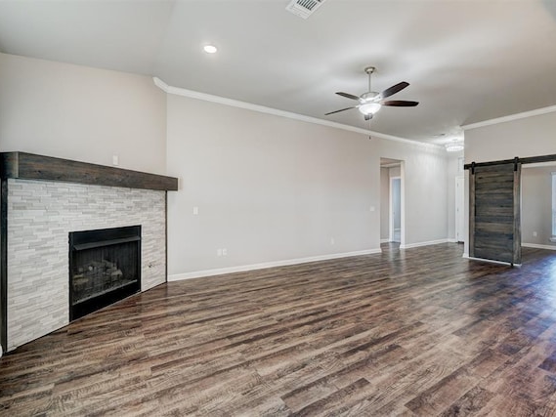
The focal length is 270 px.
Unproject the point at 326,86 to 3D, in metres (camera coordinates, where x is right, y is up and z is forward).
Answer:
(0.77, 1.93, 4.26)

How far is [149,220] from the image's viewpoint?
3.98 meters

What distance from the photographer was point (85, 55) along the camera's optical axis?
2.99m

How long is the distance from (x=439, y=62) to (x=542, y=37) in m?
0.97

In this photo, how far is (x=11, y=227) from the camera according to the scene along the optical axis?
2.41 metres

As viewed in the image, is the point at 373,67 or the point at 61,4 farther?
the point at 373,67

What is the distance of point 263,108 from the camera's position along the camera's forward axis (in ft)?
17.1

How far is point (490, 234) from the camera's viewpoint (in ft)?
19.4

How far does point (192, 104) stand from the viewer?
4525mm

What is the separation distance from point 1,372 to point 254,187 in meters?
3.89

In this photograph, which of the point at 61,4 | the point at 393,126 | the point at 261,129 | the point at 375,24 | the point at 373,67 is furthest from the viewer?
the point at 393,126

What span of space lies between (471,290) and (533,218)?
19.6ft

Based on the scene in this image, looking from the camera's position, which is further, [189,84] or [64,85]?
[189,84]

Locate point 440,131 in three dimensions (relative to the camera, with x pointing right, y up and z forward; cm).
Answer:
(406, 193, 676)

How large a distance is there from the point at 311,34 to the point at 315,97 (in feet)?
5.75

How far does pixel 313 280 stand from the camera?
4434 mm

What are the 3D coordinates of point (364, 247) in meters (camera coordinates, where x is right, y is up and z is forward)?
(2.21, -0.99, 6.85)

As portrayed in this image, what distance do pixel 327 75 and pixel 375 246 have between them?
4679 millimetres

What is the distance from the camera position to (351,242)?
660cm

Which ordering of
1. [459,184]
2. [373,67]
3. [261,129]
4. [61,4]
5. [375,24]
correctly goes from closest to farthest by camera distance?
[61,4] < [375,24] < [373,67] < [261,129] < [459,184]

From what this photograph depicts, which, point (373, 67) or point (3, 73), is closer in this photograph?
point (3, 73)

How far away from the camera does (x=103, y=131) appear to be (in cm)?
334

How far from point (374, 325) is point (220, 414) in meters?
1.80
